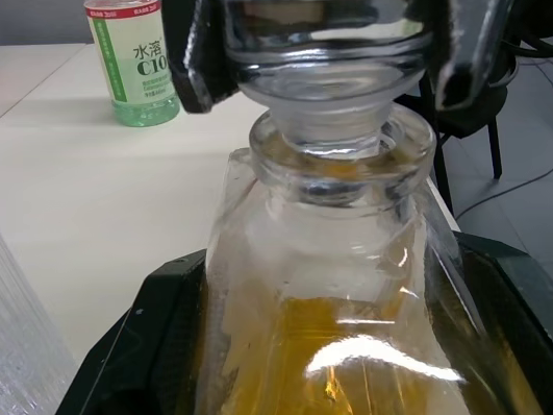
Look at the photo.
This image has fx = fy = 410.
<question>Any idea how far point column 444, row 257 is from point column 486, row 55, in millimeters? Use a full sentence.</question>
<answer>distance from point column 444, row 257 to point column 486, row 55 is roughly 37mm</answer>
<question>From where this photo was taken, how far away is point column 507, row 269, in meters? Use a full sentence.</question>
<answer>Seen from the camera, point column 507, row 269 lies at a depth of 0.069m.</answer>
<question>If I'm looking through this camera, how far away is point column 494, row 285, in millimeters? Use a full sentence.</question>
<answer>Seen from the camera, point column 494, row 285 lies at a depth of 69mm.</answer>
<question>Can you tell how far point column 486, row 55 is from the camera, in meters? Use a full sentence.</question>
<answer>Point column 486, row 55 is at a depth of 0.057m.</answer>
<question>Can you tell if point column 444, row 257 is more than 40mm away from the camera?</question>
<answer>Yep.</answer>
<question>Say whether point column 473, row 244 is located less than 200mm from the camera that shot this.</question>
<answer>Yep.</answer>
